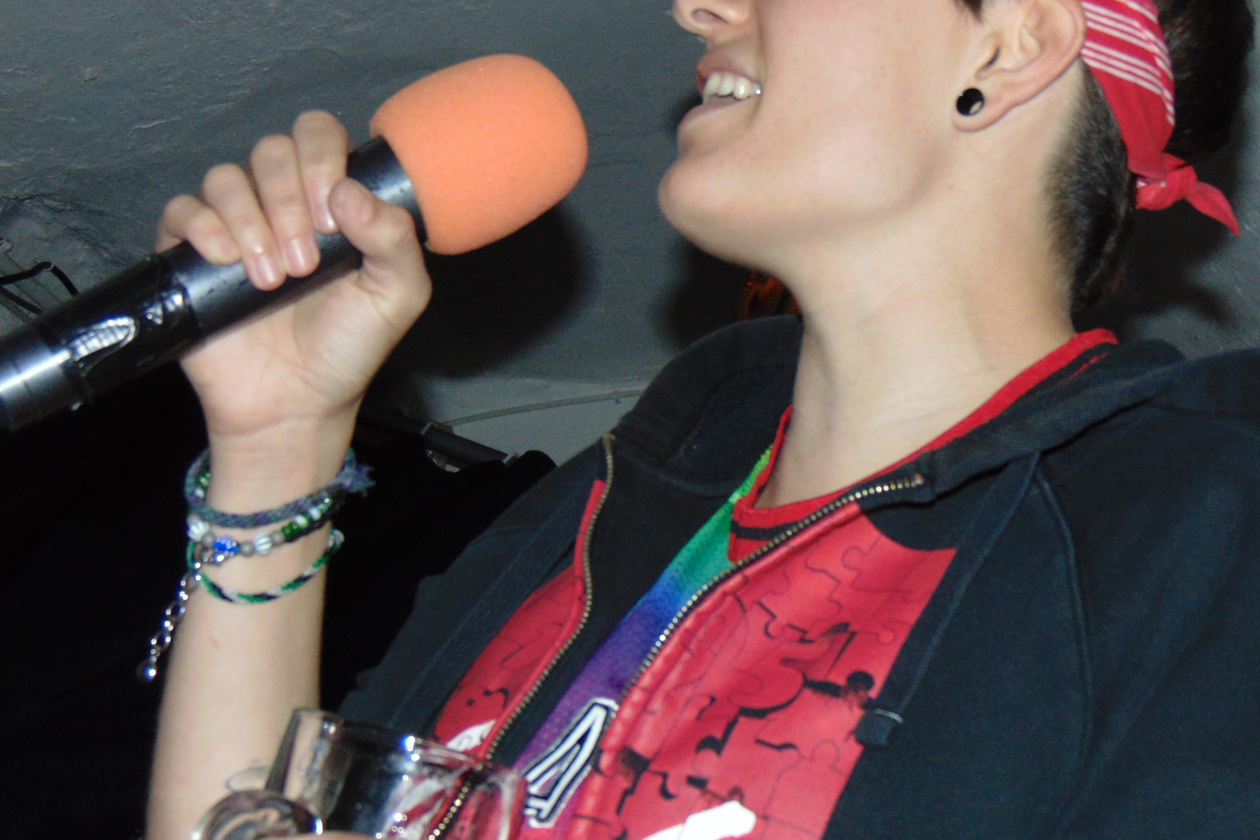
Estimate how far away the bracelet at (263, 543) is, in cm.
118.0
